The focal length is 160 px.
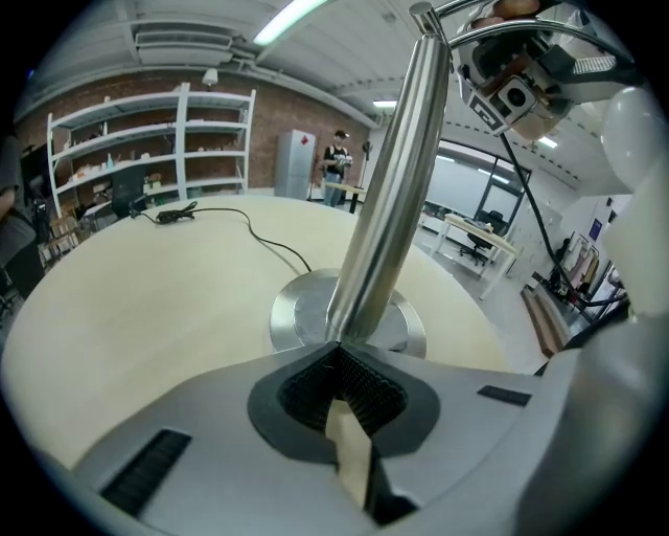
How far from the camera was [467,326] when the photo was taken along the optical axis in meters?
0.182

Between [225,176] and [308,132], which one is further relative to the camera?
[308,132]

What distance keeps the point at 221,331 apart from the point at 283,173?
3351 mm

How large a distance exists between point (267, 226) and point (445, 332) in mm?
383

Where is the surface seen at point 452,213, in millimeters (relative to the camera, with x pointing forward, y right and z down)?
(3785, 3218, -1483)

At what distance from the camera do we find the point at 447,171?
135.93 inches

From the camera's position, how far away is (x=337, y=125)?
330.3 cm

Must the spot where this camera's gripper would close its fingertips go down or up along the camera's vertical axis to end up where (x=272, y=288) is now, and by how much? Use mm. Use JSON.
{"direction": "up", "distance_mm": 26}

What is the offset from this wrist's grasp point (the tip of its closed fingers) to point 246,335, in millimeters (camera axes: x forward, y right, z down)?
(13, -91, 10)

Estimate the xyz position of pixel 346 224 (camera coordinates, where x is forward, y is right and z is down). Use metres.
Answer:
(0.449, 0.023, -0.119)

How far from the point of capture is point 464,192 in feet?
11.042

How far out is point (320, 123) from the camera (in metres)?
2.978

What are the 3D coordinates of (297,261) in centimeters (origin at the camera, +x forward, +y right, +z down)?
(24.0, -6.4, -0.6)

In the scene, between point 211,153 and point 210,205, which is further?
point 211,153

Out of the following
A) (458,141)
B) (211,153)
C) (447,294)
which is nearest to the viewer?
(447,294)

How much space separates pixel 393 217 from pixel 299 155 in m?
3.303

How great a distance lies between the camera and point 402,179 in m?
0.094

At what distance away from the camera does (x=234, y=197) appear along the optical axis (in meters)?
0.533

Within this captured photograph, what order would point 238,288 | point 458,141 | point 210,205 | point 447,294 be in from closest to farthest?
point 238,288
point 447,294
point 210,205
point 458,141

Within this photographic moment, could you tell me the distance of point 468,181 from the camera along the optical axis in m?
3.197

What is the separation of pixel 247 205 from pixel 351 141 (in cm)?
494.0

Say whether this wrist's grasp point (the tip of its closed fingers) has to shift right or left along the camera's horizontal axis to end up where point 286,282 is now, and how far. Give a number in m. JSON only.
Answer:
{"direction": "left", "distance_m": 0.074}

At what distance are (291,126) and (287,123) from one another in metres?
0.097

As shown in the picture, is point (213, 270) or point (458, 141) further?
point (458, 141)

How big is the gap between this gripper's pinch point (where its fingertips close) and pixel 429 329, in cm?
12.1

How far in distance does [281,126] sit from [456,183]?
177.66 inches

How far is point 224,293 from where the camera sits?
0.156 meters
